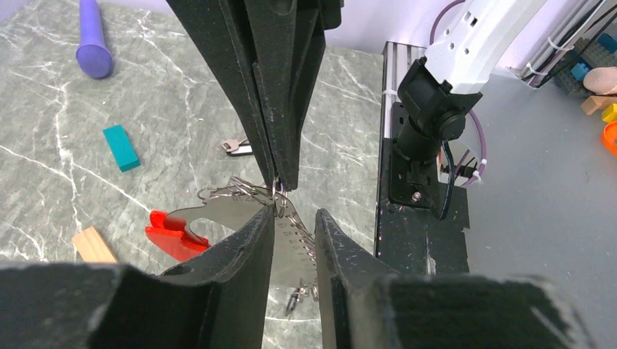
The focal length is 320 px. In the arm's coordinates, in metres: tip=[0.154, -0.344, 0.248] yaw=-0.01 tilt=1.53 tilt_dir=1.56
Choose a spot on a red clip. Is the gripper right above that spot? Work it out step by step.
Red clip: at (182, 245)
Where the gripper would land: (292, 232)
Error right in the image ≈ -0.065 m
Error up in the image ≈ 0.003 m
Image right, in the arm's axes = (cos(yaw), sin(yaw)) = (cos(-0.01), sin(-0.01)) = (1.000, -0.010)
Image up, in the arm's axes = (-sin(yaw), cos(yaw)) = (0.010, 1.000)
Move = error right × image right + error up × image up = -0.065 × (1.000, -0.010) + 0.003 × (0.010, 1.000) = (-0.065, 0.004) m
Goal = tip + move = (0.154, -0.344) + (-0.065, 0.004) = (0.089, -0.340) m
Length of the move = √((-0.065)² + 0.004²) = 0.065 m
Lined up (within 0.02 m)? 0.065 ≥ 0.02, so no
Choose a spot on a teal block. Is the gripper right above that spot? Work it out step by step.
Teal block: at (116, 137)
Where the gripper would land: (292, 232)
Error right in the image ≈ -0.244 m
Error up in the image ≈ 0.224 m
Image right, in the arm's axes = (cos(yaw), sin(yaw)) = (cos(-0.01), sin(-0.01)) = (1.000, -0.010)
Image up, in the arm's axes = (-sin(yaw), cos(yaw)) = (0.010, 1.000)
Move = error right × image right + error up × image up = -0.244 × (1.000, -0.010) + 0.224 × (0.010, 1.000) = (-0.242, 0.226) m
Goal = tip + move = (0.154, -0.344) + (-0.242, 0.226) = (-0.088, -0.118) m
Length of the move = √((-0.242)² + 0.226²) = 0.331 m
Lined up (within 0.02 m)? 0.331 ≥ 0.02, so no
